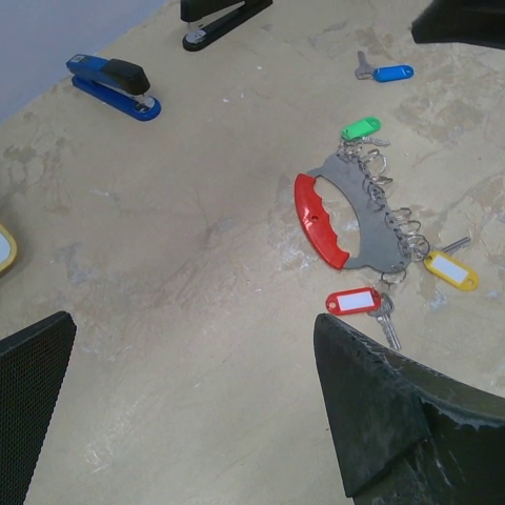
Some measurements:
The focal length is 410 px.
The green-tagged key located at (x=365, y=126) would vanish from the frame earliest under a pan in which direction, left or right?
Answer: Left
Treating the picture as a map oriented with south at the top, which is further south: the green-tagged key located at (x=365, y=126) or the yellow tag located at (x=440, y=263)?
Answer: The green-tagged key
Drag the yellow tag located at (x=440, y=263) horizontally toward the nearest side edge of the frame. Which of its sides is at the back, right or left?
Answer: Left
